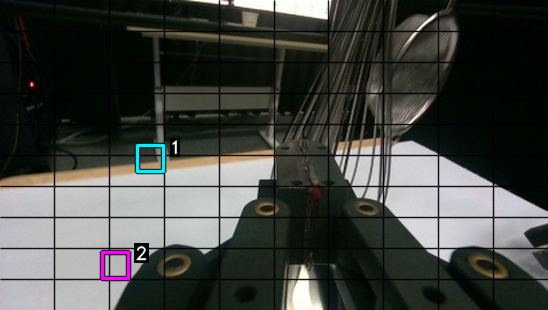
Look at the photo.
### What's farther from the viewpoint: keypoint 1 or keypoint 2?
Keypoint 1.

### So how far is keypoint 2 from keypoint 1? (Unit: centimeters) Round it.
148 centimetres.

